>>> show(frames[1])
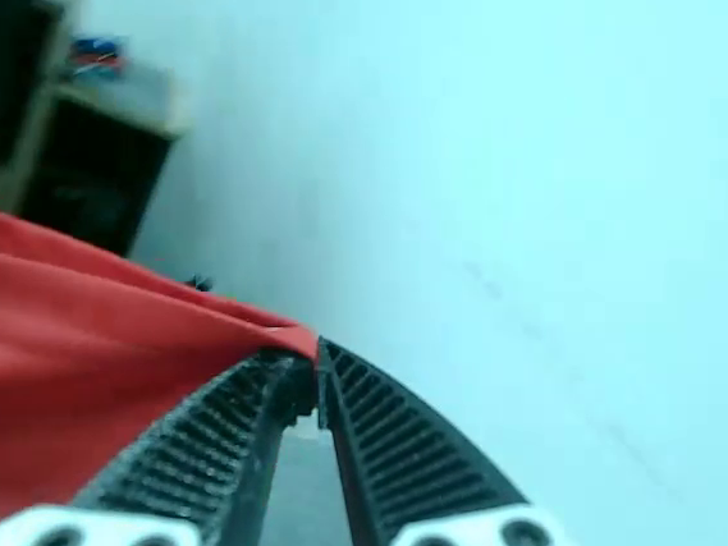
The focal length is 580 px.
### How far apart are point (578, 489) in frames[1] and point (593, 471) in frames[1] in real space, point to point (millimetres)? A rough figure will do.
Roughly 22 millimeters.

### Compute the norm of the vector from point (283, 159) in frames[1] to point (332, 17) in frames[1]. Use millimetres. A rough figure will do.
Roughly 252 millimeters.

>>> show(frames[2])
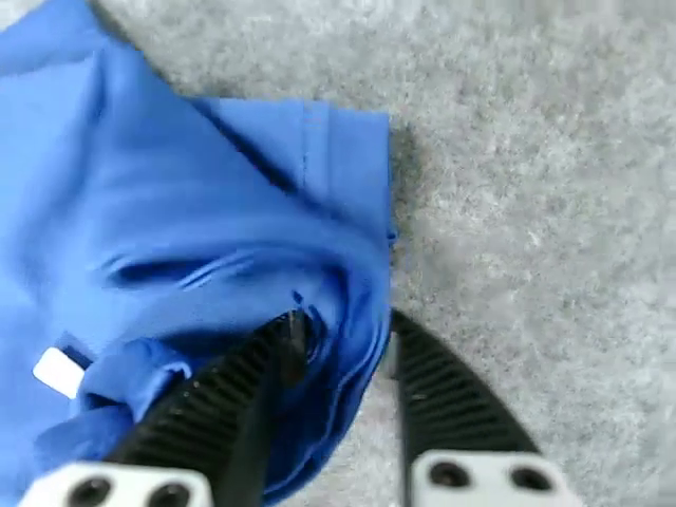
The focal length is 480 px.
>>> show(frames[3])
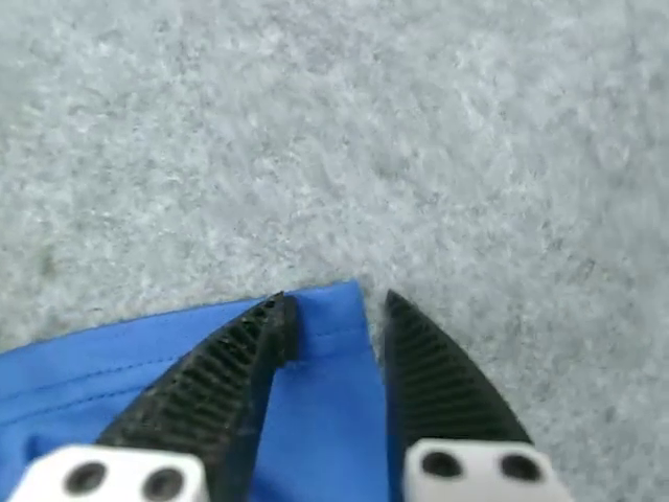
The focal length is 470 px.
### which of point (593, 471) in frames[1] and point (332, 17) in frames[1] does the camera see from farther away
Point (332, 17) in frames[1].

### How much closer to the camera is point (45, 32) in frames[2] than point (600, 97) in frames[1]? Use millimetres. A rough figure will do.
413 millimeters.

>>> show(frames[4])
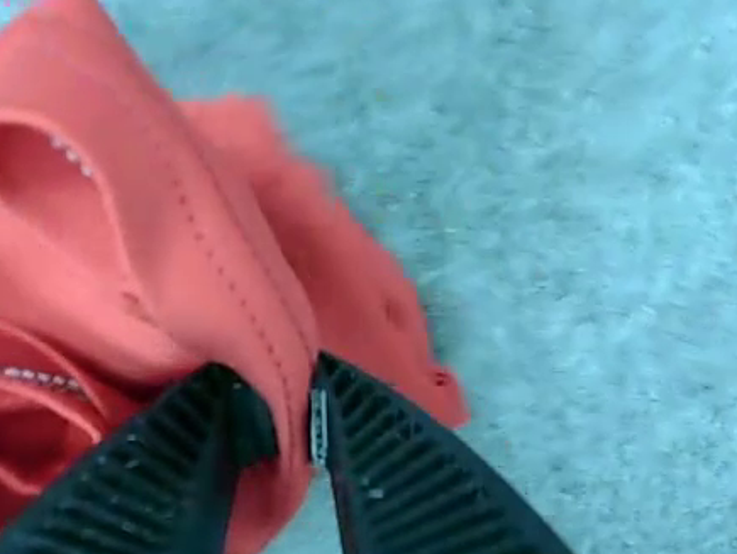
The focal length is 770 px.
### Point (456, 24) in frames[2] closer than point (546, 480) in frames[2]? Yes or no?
No.

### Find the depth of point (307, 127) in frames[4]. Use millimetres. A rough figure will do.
Roughly 227 millimeters.

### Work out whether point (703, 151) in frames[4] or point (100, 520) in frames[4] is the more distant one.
Point (703, 151) in frames[4].

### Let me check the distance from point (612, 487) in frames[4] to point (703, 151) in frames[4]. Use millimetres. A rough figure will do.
Roughly 112 millimeters.

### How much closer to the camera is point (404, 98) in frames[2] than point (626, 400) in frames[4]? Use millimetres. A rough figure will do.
105 millimeters.

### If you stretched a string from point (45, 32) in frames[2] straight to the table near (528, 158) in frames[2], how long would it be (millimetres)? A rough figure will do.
Roughly 149 millimeters.

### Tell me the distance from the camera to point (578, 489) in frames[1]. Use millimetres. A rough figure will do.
Roughly 515 millimeters.

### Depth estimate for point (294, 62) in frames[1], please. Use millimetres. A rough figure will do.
Roughly 1038 millimeters.

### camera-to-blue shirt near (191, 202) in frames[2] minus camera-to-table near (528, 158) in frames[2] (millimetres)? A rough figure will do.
Roughly -26 millimeters.

